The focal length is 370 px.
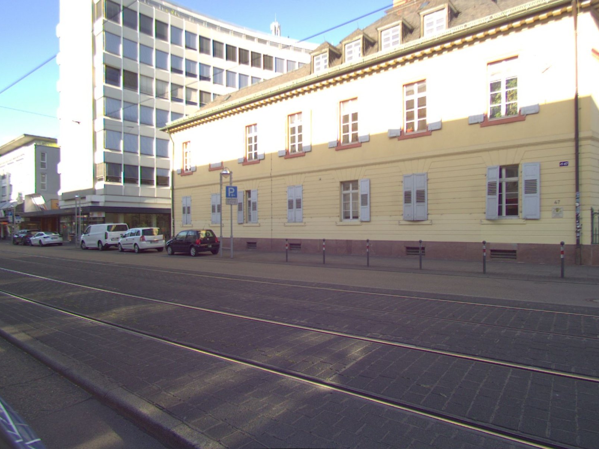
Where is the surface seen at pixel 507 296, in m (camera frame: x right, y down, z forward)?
(4.38, 1.46, 7.85)

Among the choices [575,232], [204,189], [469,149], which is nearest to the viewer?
[575,232]

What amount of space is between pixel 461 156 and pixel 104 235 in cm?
2419

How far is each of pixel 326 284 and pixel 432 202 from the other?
8.85m

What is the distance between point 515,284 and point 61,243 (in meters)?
39.7

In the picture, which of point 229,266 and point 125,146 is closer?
point 229,266

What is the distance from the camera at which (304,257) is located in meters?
18.7

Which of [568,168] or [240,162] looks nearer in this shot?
[568,168]

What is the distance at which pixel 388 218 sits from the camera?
57.0ft

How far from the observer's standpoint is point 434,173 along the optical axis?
15994 mm

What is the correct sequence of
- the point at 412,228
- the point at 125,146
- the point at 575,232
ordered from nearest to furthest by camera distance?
the point at 575,232 < the point at 412,228 < the point at 125,146

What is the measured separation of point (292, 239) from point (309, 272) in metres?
8.34

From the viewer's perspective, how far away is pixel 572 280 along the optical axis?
1012 cm

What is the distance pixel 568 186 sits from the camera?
13.1 metres

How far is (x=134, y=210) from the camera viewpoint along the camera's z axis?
37956 mm

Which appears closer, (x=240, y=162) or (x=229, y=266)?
(x=229, y=266)

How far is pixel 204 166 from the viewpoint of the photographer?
26263 millimetres

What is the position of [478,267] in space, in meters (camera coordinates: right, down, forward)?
(6.22, 1.45, 13.00)

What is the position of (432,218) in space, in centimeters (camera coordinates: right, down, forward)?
(574, -26, 1609)

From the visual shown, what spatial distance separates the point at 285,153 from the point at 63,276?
1298 cm

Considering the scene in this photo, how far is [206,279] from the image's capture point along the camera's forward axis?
34.5 feet

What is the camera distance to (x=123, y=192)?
38.6m

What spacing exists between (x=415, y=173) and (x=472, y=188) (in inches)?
96.0
